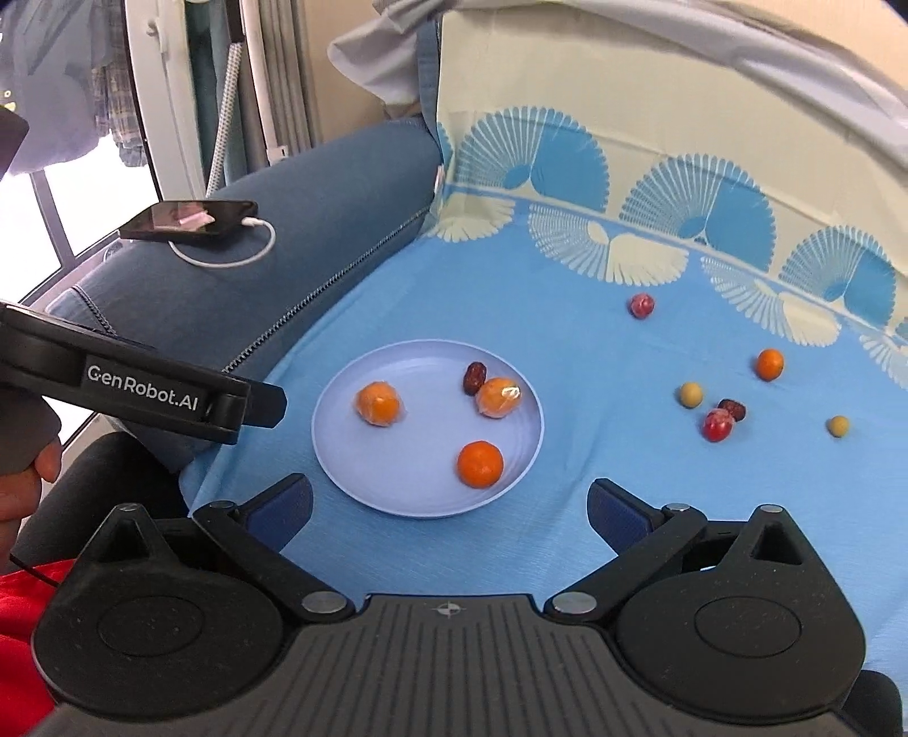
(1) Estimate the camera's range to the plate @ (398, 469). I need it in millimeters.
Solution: Approximately 338 millimeters.
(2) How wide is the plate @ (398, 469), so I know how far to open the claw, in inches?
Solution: Approximately 7.6 inches.
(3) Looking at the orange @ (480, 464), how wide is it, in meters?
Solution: Approximately 0.036 meters.
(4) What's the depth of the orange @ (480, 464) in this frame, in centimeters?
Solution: Approximately 31.6 centimeters.
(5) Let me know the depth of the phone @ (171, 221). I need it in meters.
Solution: Approximately 0.341 meters.
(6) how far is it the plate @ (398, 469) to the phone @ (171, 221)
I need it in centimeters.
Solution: Approximately 33.6 centimeters.
